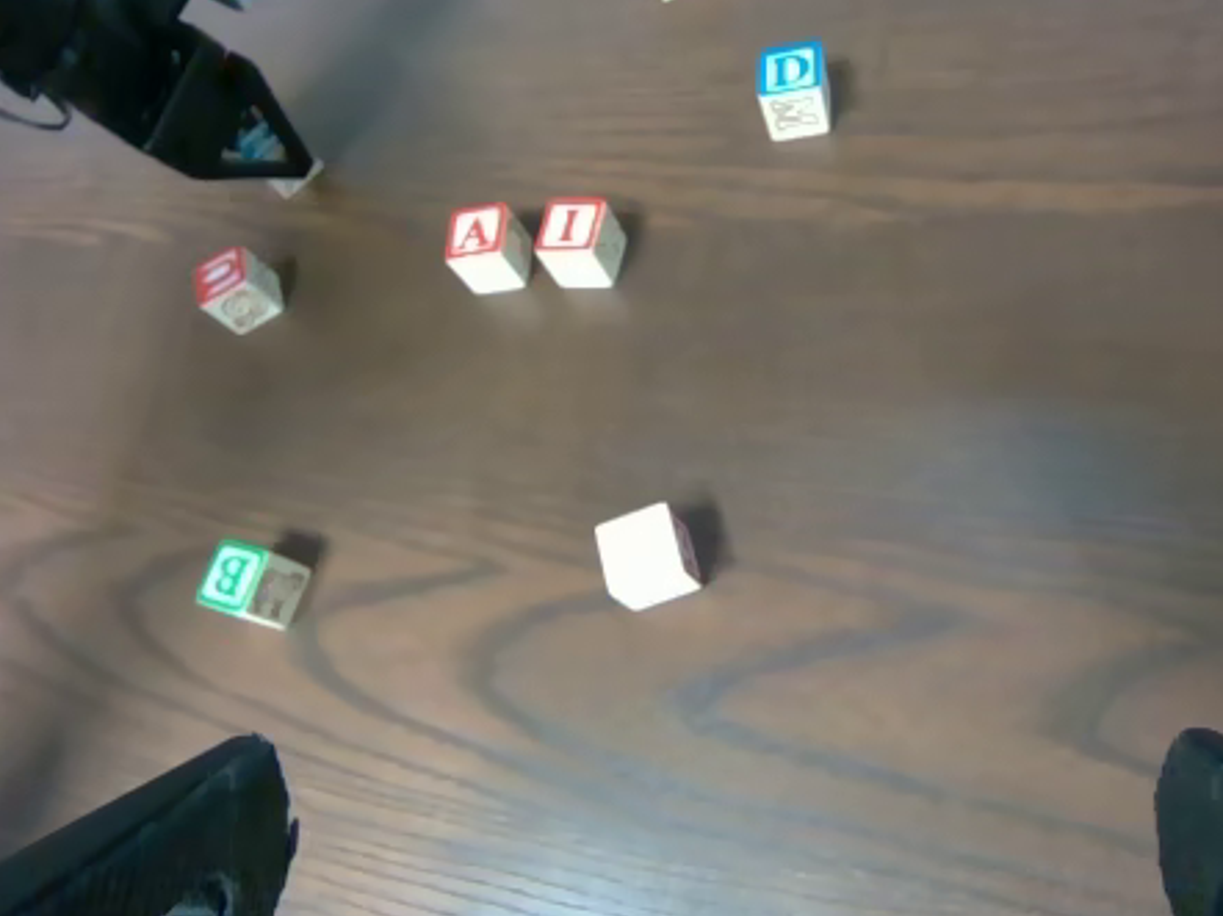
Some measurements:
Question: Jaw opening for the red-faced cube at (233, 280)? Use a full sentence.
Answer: For the red-faced cube at (233, 280), the width is 4.3 cm.

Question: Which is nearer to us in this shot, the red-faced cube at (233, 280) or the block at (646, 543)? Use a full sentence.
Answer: Out of the red-faced cube at (233, 280) and the block at (646, 543), closest to the camera is the block.

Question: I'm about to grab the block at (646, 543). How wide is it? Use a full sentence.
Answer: Side to side, the width of the block at (646, 543) is about 3.5 cm.

